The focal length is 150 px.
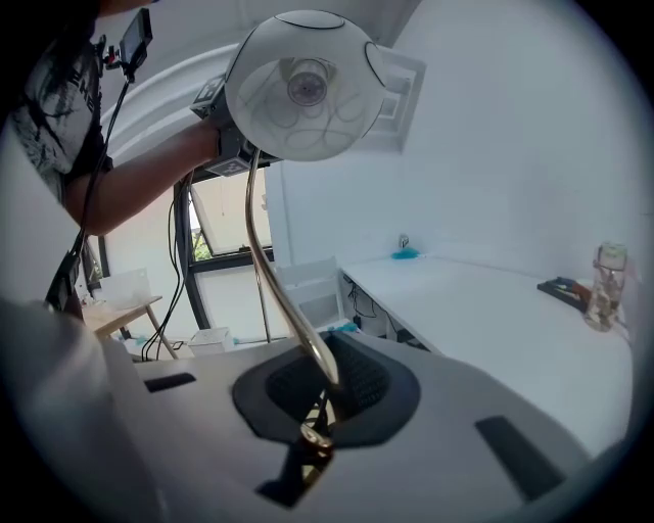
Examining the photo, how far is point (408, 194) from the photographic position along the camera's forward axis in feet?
3.485

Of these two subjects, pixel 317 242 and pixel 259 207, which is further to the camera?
pixel 259 207

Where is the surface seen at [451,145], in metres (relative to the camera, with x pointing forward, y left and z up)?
(0.591, -0.660, 0.618)

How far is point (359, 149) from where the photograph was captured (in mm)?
984

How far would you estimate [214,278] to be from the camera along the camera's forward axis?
3.974 feet

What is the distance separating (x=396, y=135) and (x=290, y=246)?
1.229 metres

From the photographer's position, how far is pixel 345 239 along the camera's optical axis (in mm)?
1054

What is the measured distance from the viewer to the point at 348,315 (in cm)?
107.2

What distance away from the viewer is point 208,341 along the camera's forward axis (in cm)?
100.4

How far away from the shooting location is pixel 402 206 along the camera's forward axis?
3.517ft

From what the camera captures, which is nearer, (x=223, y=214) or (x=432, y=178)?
(x=432, y=178)

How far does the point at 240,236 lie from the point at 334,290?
0.967 meters

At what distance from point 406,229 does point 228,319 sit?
1770 mm

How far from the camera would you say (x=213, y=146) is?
16.9 cm

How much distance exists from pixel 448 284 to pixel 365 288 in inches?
12.01

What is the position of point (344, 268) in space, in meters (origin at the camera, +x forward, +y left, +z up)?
(0.977, -0.098, -0.058)

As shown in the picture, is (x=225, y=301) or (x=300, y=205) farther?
(x=225, y=301)
